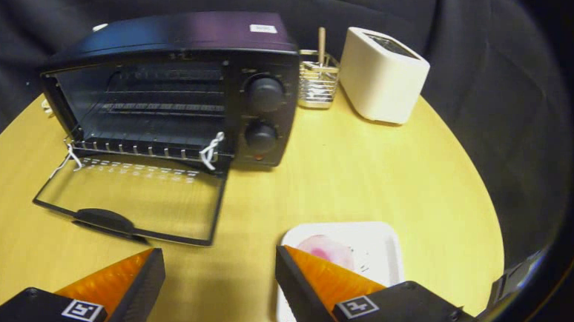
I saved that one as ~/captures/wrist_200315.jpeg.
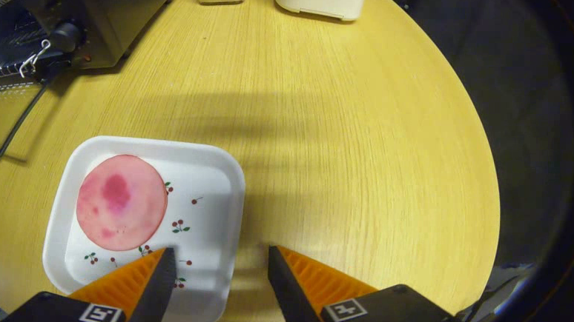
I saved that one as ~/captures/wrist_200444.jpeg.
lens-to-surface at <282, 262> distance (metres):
0.13
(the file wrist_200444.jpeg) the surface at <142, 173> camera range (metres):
0.16
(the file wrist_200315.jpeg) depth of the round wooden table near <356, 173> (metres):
0.36
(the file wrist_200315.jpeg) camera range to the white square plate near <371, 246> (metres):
0.27
